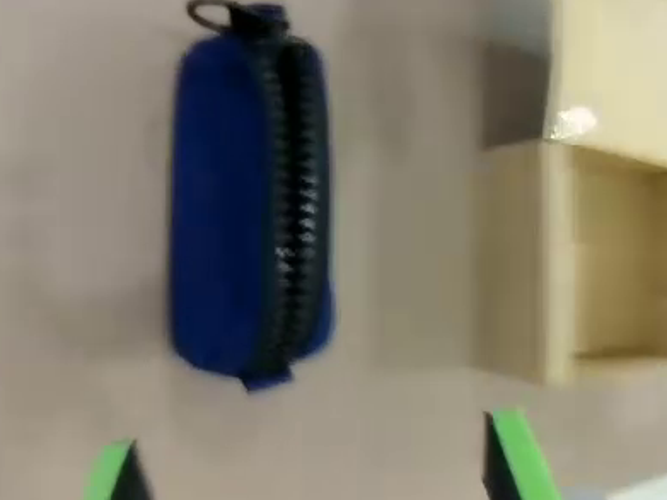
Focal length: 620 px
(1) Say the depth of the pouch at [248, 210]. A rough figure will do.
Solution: Depth: 328 mm.
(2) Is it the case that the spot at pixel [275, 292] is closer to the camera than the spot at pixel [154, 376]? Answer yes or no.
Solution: yes
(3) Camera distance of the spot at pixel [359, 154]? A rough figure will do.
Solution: Somewhere near 456 mm.
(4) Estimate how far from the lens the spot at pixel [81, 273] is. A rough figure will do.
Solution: Looks like 363 mm.
